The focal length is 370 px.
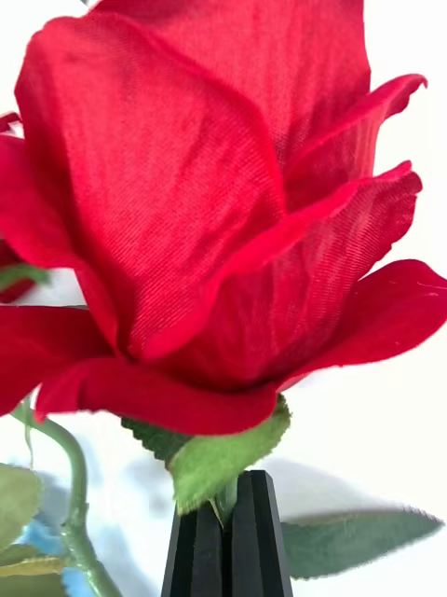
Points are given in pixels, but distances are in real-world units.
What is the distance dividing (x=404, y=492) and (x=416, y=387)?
0.034m

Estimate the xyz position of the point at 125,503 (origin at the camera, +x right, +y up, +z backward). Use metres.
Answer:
(-0.036, -0.078, -0.140)

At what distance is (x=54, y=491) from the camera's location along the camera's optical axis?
0.457ft

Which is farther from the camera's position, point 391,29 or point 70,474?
point 70,474

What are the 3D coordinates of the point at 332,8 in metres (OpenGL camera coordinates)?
(0.032, 0.081, -0.101)

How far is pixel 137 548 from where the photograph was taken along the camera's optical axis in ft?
0.458

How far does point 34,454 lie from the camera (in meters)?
0.139

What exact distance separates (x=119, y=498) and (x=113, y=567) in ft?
0.095

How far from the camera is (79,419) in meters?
0.137

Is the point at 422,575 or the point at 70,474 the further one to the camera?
the point at 70,474

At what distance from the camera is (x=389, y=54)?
0.107m

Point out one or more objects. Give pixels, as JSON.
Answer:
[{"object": "red flowers", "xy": [199, 201]}]

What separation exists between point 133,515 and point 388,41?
0.182 metres

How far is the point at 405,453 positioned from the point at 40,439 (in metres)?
0.129

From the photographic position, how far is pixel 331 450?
0.120m

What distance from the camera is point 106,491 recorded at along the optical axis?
0.141 metres

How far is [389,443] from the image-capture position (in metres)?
0.116
